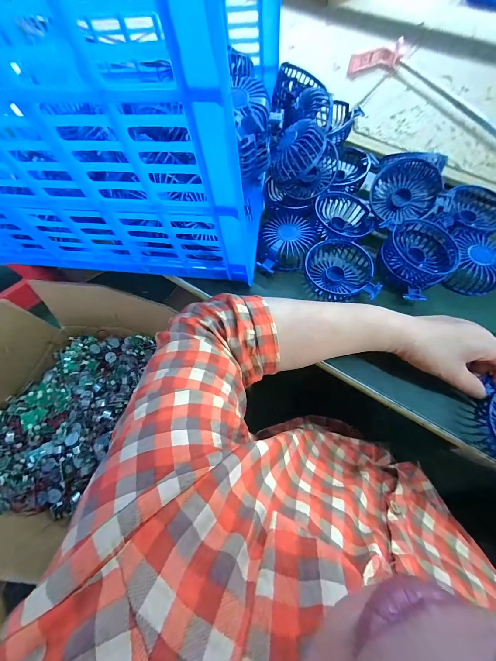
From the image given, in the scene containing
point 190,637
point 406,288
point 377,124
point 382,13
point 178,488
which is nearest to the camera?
point 190,637

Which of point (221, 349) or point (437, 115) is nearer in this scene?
point (221, 349)

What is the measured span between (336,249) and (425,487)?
14.62 inches

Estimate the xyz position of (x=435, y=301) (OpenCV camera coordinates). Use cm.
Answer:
(26.7, -4.2, 37.8)

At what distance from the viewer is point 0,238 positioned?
36.2 cm

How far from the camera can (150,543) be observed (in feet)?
0.421

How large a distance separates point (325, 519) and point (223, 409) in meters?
0.123

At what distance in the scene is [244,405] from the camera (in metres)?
0.294

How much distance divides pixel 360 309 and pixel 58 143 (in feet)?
1.045

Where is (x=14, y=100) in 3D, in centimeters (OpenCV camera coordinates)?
(-16.9, -16.6, 19.2)

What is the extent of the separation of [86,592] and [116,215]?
1.025 feet

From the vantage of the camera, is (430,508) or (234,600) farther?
(430,508)

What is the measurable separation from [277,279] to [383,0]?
2.922ft

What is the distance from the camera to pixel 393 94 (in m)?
0.517

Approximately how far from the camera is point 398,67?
543 millimetres

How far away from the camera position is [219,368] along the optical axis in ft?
0.850

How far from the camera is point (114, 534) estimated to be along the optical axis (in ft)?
0.420

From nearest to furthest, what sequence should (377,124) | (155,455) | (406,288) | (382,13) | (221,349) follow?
(155,455), (221,349), (406,288), (377,124), (382,13)

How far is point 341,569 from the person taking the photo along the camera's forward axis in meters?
0.147

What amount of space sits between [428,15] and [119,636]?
1.154m

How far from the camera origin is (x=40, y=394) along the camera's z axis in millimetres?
505

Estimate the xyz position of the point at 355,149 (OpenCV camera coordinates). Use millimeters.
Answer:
(180, -303, 445)

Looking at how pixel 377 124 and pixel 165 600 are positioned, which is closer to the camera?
pixel 165 600
